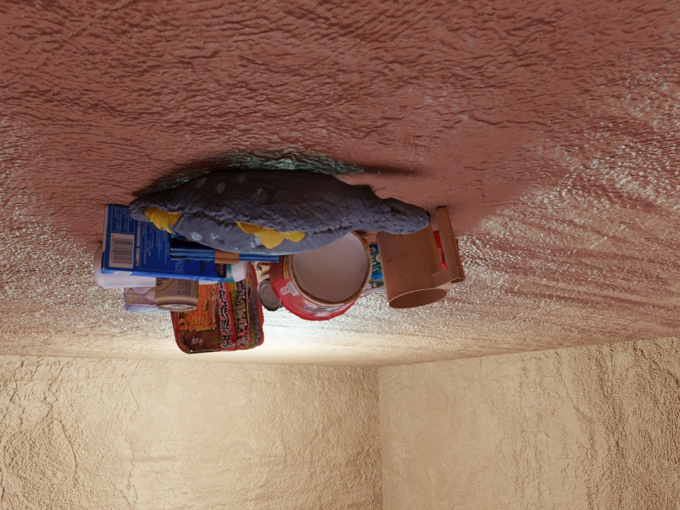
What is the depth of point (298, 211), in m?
0.66
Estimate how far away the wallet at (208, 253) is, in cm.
80.8
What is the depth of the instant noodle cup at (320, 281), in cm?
86.2
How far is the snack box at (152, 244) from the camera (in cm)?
84.1
